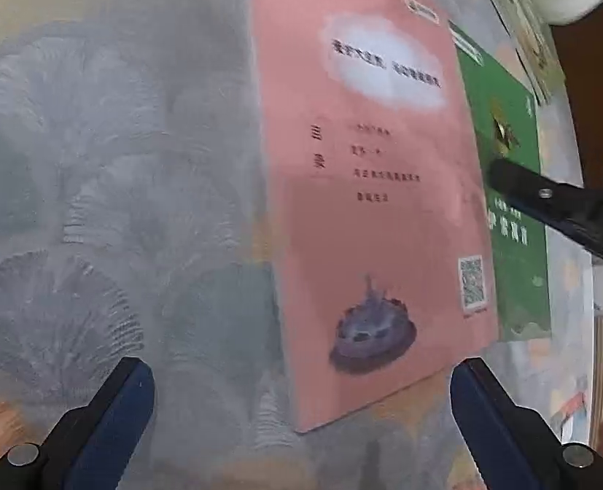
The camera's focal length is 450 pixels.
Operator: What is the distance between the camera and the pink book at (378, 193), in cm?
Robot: I'd estimate 19.9 centimetres.
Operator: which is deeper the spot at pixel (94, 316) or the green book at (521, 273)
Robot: I think the green book at (521, 273).
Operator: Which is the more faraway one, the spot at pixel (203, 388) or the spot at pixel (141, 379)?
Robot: The spot at pixel (203, 388) is more distant.
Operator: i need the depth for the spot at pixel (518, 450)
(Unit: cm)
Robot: Roughly 7.2 centimetres.
